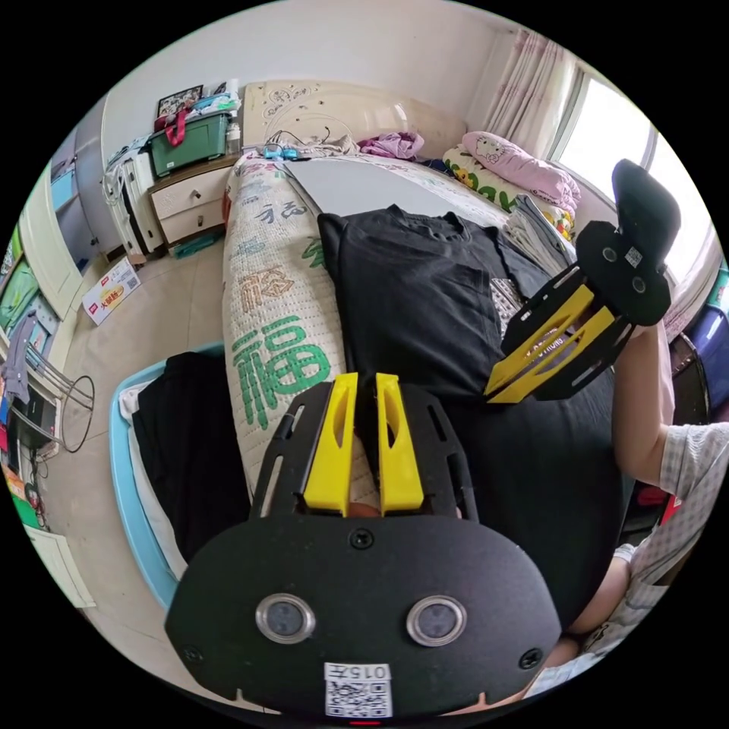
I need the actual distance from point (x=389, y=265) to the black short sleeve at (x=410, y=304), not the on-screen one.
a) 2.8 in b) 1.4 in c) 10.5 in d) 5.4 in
a) 2.8 in
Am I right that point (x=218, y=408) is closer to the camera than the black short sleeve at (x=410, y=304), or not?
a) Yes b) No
b) No
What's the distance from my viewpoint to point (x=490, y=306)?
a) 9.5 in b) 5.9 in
a) 9.5 in
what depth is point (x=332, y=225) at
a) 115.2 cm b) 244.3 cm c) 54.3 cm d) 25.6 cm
d) 25.6 cm
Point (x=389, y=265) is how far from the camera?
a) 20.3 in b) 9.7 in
b) 9.7 in
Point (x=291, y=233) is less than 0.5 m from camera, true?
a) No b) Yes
b) Yes
